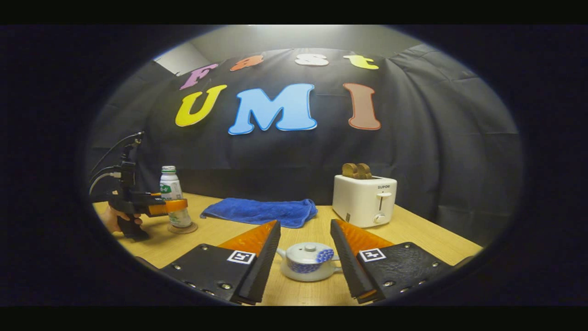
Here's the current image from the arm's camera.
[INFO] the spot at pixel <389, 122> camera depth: 17.4 in
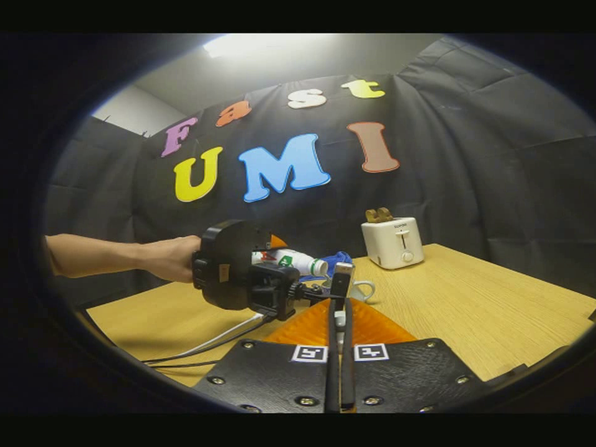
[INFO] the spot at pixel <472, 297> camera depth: 7.2 in
